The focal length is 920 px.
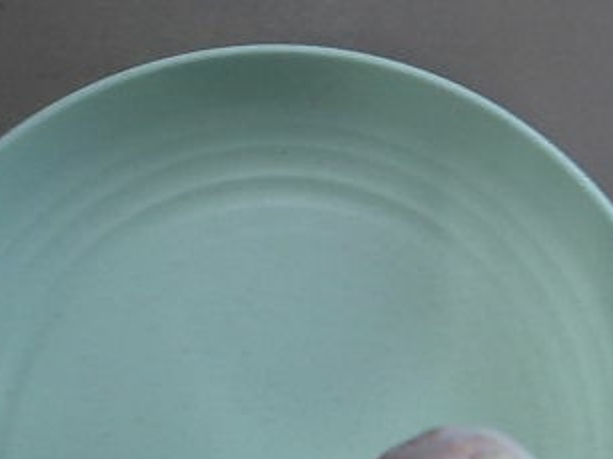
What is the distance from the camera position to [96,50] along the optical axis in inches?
10.92

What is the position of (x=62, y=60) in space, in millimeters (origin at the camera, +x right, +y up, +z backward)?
(-72, 50, -277)

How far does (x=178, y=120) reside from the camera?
25.6 cm

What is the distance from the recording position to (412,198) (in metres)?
0.264

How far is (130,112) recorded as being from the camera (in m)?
0.252

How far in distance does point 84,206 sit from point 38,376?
0.047m

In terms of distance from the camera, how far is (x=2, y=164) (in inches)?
9.60

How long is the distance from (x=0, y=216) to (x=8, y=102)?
44mm

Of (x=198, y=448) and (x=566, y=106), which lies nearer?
(x=198, y=448)

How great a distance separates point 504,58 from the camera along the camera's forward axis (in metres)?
0.280

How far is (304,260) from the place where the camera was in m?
0.264

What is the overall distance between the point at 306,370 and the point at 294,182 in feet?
0.175

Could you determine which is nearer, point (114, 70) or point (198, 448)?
point (198, 448)

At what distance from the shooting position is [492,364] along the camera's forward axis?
260mm

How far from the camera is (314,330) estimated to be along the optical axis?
0.261m

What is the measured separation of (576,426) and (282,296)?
0.090 m

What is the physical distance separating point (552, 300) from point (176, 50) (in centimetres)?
13.2

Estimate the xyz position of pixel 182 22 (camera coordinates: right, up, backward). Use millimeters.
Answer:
(-37, 62, -279)

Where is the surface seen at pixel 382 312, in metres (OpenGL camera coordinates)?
(0.022, -0.024, -0.262)

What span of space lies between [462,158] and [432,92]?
0.021 metres

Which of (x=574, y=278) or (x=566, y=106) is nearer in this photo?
(x=574, y=278)
